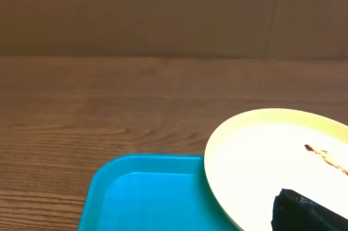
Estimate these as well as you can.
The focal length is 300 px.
[INFO] the yellow-green plate @ (294, 161) left-right relation to gripper: right
[INFO] the tray @ (138, 197) distance from viewpoint: 0.29m
[INFO] gripper approach distance the yellow-green plate @ (294, 161): 0.18m
